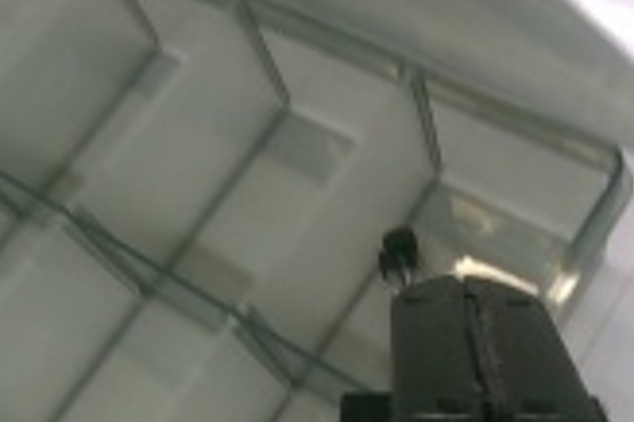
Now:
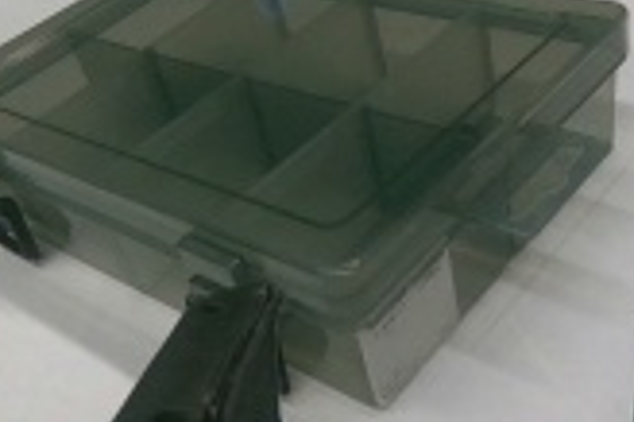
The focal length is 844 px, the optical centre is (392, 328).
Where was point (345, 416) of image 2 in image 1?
out of view
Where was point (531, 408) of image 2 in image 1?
out of view
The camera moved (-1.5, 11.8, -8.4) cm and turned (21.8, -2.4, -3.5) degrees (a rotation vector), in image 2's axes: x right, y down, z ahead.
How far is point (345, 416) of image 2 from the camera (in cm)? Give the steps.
Same point in image 1: out of view, so can't triangulate
Depth by eye ~ 21.4 cm
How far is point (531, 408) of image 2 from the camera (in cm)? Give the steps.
Same point in image 1: out of view, so can't triangulate
Depth by eye ~ 20.5 cm
